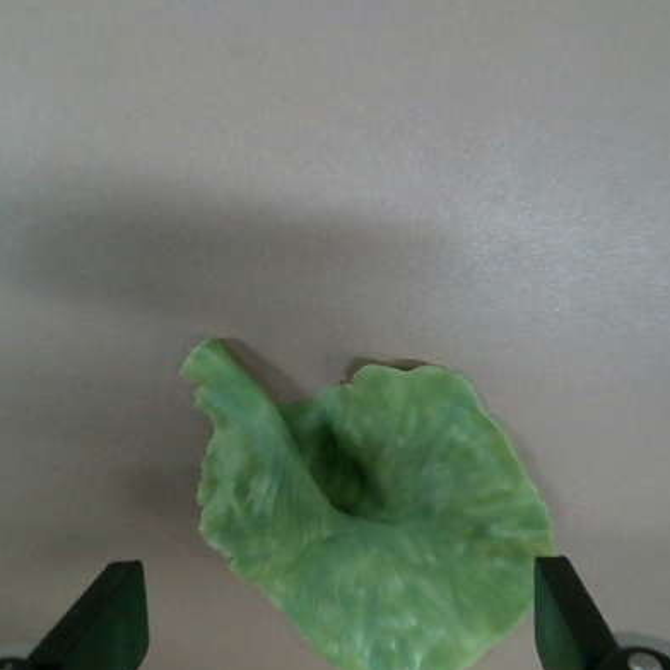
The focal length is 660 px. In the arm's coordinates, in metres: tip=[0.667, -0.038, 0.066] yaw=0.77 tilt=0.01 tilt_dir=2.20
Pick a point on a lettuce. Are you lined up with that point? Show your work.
Lettuce: pixel (373, 530)
Where the gripper would land: (351, 485)
Error right in the picture ≈ 0.007 m
Error up in the picture ≈ -0.016 m
Picture right, in the arm's axes = (cos(yaw), sin(yaw)) = (cos(0.77), sin(0.77)) = (0.718, 0.696)
Picture up, in the arm's axes = (-sin(yaw), cos(yaw)) = (-0.696, 0.718)
Move = error right × picture right + error up × picture up = 0.007 × (0.718, 0.696) + (-0.016) × (-0.696, 0.718) = (0.016, -0.007) m
New position = tip + move = (0.667, -0.038) + (0.016, -0.007) = (0.683, -0.045) m
Length of the move = √(0.016² + (-0.007)²) = 0.017 m
Lined up (within 0.02 m)? 0.017 < 0.02, so yes
